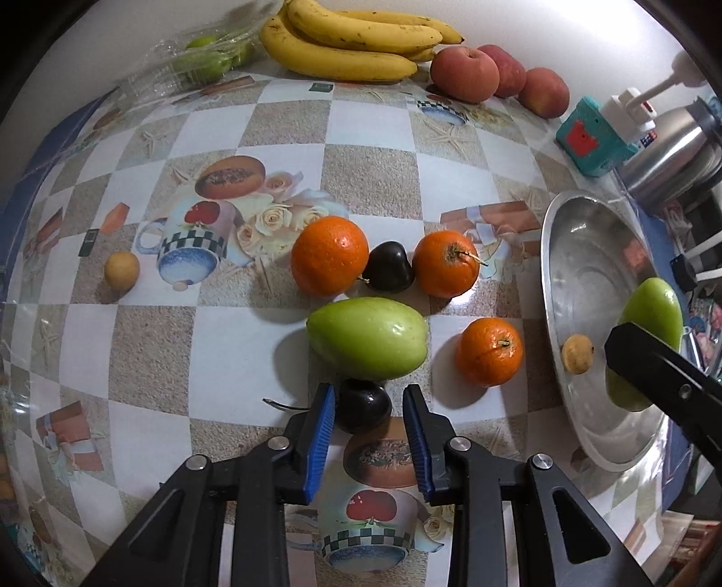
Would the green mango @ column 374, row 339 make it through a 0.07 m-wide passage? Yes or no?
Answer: Yes
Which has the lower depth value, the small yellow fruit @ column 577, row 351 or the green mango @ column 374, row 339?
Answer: green mango
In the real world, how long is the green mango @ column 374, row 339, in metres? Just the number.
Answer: 0.05
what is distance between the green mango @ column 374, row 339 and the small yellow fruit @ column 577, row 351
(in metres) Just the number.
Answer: 0.14
